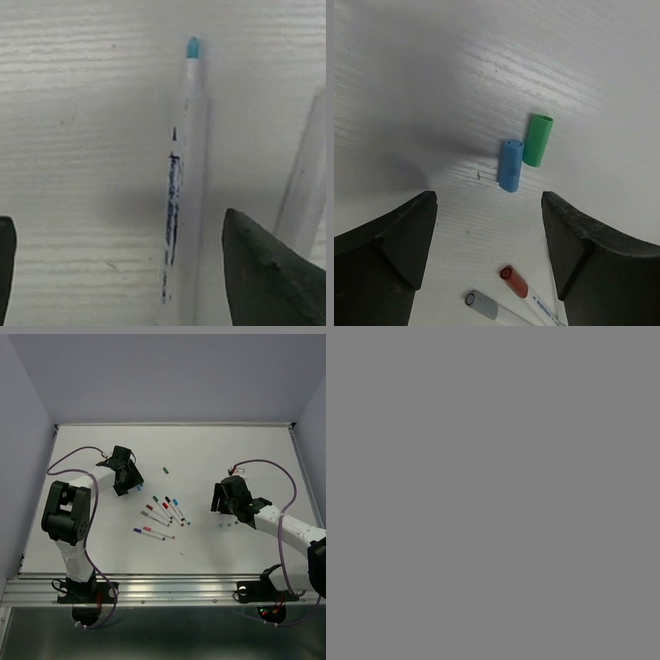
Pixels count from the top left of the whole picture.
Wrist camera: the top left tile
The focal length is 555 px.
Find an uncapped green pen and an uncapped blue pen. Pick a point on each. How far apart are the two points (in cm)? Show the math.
Uncapped green pen: at (318, 151), depth ≈ 19.4 cm
Uncapped blue pen: at (181, 194), depth ≈ 20.4 cm
Gap across the image ≈ 5.0 cm
Depth gap = 20.4 - 19.4 = 1.0 cm
Distance = √(gap across the image² + depth gap²) = √(5.0² + 1.0²) = 5.1 cm
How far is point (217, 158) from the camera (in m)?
0.20
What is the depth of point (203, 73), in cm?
19.9
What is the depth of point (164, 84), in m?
0.20
